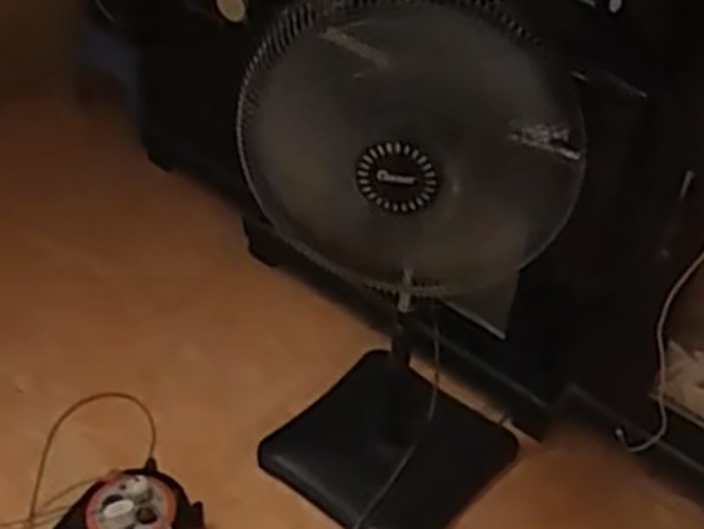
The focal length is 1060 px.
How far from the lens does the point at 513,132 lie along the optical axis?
5.281 feet

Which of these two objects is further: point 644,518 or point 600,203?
point 644,518

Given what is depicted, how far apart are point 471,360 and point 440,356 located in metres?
0.060

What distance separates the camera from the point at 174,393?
2029 mm

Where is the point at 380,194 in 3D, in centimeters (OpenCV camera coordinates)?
(3.3, -8.3, 124.6)

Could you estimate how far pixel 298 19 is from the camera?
1.234 metres

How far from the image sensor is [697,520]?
1.822 metres

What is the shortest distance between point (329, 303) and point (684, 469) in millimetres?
740

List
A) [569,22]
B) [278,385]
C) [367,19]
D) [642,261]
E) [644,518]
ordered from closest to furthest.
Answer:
1. [367,19]
2. [569,22]
3. [642,261]
4. [644,518]
5. [278,385]

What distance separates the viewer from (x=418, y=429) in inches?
75.70

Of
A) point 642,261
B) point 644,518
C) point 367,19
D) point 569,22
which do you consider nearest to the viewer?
point 367,19

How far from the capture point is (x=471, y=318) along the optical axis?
1853mm

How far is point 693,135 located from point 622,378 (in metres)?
0.502

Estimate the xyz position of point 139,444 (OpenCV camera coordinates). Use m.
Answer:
(-0.375, 0.318, 1.899)

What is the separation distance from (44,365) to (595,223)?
1102mm

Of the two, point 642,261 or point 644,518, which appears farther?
point 644,518

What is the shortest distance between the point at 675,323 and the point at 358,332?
1.964ft

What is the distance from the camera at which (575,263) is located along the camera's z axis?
1740mm

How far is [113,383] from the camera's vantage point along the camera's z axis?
2.064 meters

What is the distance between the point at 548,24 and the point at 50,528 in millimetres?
1108

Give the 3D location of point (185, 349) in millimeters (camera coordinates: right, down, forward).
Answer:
(-324, 165, 2085)

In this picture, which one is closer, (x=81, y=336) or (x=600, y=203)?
(x=600, y=203)

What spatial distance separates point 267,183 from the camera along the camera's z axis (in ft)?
4.314
